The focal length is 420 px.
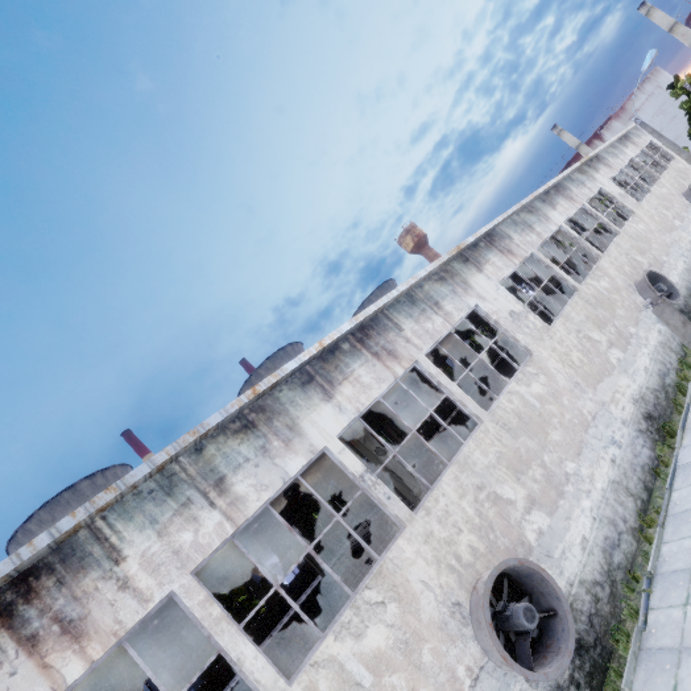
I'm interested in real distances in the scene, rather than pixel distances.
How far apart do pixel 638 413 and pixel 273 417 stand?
1293 cm

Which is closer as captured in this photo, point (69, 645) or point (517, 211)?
point (69, 645)

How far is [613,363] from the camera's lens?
51.2ft

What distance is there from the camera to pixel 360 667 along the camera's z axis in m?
7.52

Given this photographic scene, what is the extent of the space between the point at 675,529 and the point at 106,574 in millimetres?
13141

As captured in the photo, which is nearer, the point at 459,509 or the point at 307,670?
the point at 307,670

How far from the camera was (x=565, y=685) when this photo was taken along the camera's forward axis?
8349mm

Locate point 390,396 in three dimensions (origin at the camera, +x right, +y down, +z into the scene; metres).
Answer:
(3.81, 4.27, 34.46)

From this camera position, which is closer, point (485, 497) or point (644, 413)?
point (485, 497)

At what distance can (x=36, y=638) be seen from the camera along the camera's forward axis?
656 cm

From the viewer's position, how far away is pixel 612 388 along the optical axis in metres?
14.7

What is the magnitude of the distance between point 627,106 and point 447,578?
97.3 metres

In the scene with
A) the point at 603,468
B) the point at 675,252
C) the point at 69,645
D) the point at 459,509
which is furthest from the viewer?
the point at 675,252

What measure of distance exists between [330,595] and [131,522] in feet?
67.2

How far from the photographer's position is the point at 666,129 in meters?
74.6

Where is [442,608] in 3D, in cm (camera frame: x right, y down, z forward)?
(205, 556, 854)

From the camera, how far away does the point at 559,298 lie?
46310mm

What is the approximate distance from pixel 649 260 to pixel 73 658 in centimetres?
2756

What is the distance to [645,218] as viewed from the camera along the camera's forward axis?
25.6 meters

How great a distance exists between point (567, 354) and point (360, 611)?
11.6 m

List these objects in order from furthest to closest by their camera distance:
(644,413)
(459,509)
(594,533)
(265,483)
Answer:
(644,413)
(594,533)
(459,509)
(265,483)

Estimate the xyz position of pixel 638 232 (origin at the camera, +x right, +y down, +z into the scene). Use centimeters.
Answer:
(1706, -649, 2388)

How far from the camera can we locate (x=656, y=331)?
1804 centimetres
